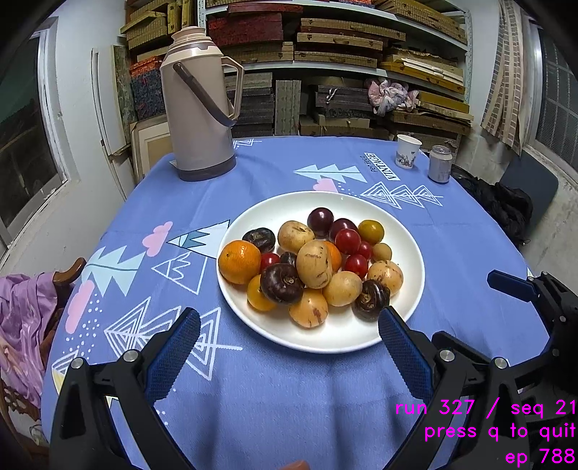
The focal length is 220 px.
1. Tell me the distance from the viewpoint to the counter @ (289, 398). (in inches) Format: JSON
{"estimate_in": 6.8}
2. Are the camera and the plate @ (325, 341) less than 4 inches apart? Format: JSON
{"estimate": false}
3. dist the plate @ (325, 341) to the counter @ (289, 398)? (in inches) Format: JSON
{"estimate_in": 2.6}
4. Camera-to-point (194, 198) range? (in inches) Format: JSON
{"estimate_in": 16.8}
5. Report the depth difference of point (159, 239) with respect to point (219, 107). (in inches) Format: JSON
{"estimate_in": -2.9}
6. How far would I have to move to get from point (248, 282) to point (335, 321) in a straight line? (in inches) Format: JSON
{"estimate_in": 4.0}
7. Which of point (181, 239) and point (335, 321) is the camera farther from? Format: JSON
{"estimate": "point (181, 239)"}
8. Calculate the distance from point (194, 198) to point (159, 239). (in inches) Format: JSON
{"estimate_in": 5.1}
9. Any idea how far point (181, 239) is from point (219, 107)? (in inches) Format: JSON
{"estimate_in": 12.1}
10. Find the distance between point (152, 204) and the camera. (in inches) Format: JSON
{"estimate_in": 16.2}
